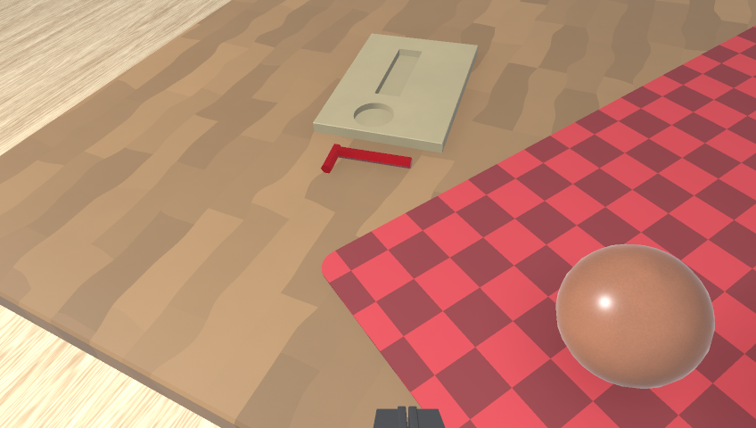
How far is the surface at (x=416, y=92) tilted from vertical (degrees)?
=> 90°
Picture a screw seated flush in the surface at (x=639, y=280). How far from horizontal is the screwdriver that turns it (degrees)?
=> 78°
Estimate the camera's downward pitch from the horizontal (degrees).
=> 47°
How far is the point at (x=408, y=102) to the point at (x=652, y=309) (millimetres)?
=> 256 mm
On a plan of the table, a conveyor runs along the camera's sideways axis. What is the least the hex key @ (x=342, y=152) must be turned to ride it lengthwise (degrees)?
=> 16°
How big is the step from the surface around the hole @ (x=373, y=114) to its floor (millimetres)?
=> 6 mm
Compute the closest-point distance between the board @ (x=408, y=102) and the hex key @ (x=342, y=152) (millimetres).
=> 17 mm
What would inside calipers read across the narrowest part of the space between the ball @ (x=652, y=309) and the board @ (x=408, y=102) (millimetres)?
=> 147 mm
